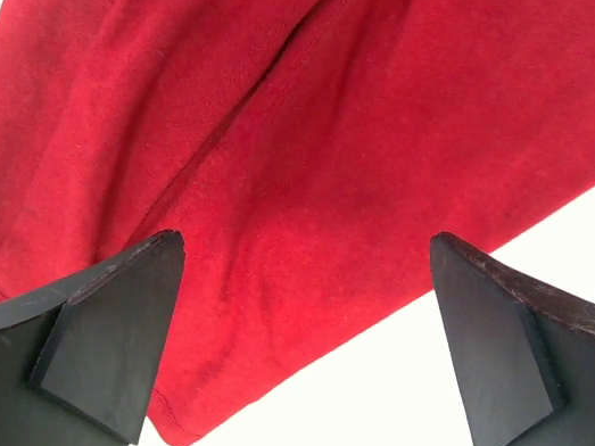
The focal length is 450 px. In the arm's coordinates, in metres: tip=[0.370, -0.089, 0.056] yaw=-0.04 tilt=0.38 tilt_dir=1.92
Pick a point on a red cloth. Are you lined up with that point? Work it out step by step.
Red cloth: at (306, 88)
Going straight down, the gripper lands at: (322, 181)
Offset right in the picture ≈ -0.005 m
Offset up in the picture ≈ 0.040 m
Picture right, in the arm's axes = (cos(yaw), sin(yaw)) = (cos(-0.04), sin(-0.04)) = (0.999, -0.040)
Picture up, in the arm's axes = (-sin(yaw), cos(yaw)) = (0.040, 0.999)
Move = offset right × picture right + offset up × picture up = -0.005 × (0.999, -0.040) + 0.040 × (0.040, 0.999) = (-0.003, 0.040) m
Target = tip + move = (0.370, -0.089) + (-0.003, 0.040) = (0.367, -0.049) m
Distance to move = √((-0.003)² + 0.040²) = 0.040 m
Lined up (within 0.02 m)? 0.040 ≥ 0.02, so no
